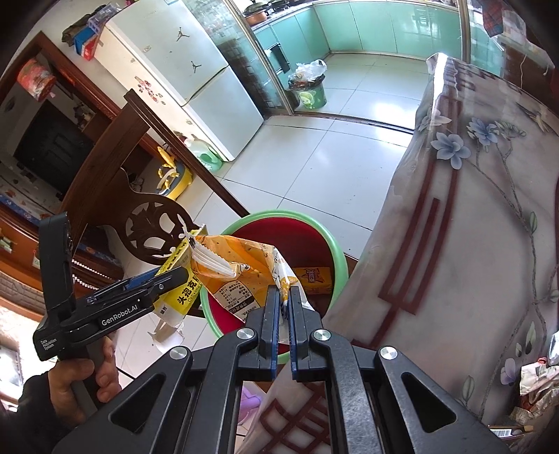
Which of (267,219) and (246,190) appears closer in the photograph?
(267,219)

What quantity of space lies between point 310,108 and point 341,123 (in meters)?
0.352

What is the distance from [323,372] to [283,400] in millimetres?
157

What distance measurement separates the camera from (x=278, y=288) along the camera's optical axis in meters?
0.122

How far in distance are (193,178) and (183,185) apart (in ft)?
0.401

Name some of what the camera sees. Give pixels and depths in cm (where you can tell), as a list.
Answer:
- floral cloth [489,227]
- bag [310,71]: 120.1 cm
- yellow packet [313,279]: 46.9 cm

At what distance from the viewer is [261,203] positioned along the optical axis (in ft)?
4.238

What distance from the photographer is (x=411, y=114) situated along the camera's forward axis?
3.651 ft

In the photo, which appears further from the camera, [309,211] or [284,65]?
[284,65]

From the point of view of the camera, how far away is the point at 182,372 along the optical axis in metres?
0.056

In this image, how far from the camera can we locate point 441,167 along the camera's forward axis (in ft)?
0.639

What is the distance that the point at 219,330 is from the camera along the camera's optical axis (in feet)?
1.043

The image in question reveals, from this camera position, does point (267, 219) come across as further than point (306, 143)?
No

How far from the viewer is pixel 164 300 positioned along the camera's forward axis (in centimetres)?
20.4

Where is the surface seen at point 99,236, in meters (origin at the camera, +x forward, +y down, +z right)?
(1.967, -0.002, -2.237)

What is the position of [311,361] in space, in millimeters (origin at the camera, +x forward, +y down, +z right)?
(69, 46, 11)

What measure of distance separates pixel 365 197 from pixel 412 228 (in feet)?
3.015

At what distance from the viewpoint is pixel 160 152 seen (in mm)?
1488
